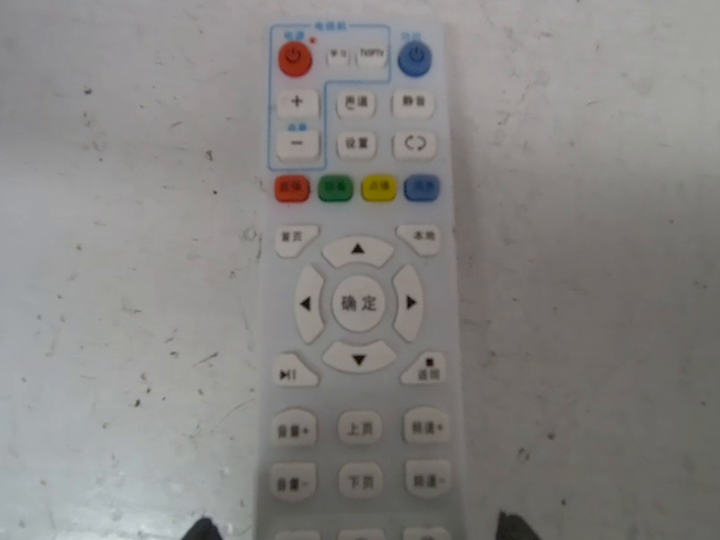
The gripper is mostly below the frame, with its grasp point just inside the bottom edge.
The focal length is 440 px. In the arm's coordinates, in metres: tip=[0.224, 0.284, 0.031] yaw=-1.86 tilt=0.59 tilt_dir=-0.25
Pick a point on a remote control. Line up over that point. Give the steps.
Remote control: at (358, 337)
Where the gripper would land: (356, 531)
Gap right in the image ≈ 0.000 m
Gap up in the image ≈ 0.040 m
Image right, in the arm's axes = (cos(yaw), sin(yaw)) = (cos(-1.86), sin(-1.86)) = (-0.285, -0.958)
Image up, in the arm's axes = (-sin(yaw), cos(yaw)) = (0.958, -0.285)
Move = gap right × image right + gap up × image up = 0.000 × (-0.285, -0.958) + 0.040 × (0.958, -0.285) = (0.038, -0.011) m
Goal = tip + move = (0.224, 0.284) + (0.038, -0.011) = (0.262, 0.273) m
Distance to move = √(0.038² + (-0.011)²) = 0.040 m
Already lined up (within 0.02 m)? 0.040 ≥ 0.02, so no
